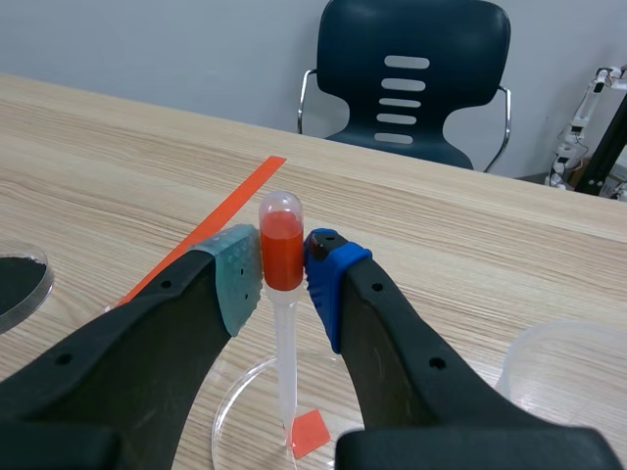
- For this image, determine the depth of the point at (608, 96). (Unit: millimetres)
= 1352
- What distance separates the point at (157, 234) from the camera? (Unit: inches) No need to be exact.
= 13
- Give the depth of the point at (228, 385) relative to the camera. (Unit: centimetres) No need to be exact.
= 22
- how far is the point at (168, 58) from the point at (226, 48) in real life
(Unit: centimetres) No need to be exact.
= 14
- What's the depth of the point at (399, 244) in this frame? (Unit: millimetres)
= 323
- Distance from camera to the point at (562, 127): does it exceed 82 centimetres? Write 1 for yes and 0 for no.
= 1
